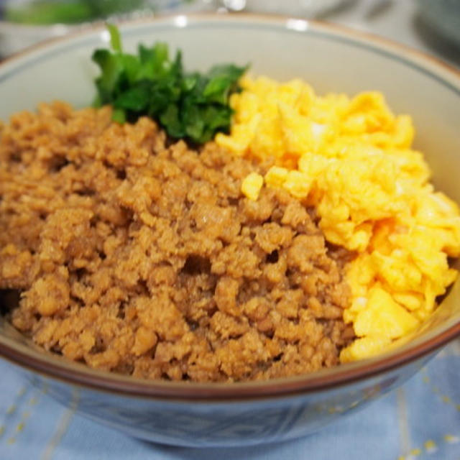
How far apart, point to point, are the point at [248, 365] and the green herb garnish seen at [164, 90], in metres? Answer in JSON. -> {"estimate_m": 0.096}
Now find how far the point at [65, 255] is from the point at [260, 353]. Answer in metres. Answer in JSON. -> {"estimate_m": 0.061}
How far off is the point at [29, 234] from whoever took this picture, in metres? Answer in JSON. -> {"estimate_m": 0.231}
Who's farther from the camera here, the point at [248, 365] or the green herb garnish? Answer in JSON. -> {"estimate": "green herb garnish"}
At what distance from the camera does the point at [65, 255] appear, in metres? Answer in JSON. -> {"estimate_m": 0.220}
